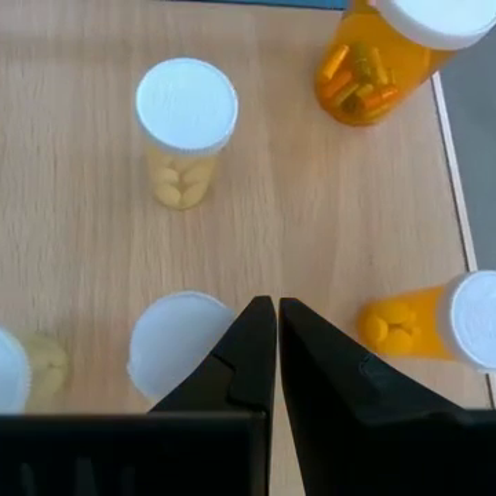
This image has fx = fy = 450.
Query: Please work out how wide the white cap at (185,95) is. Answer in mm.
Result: 26 millimetres
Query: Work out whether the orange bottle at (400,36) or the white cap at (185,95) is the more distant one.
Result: the orange bottle
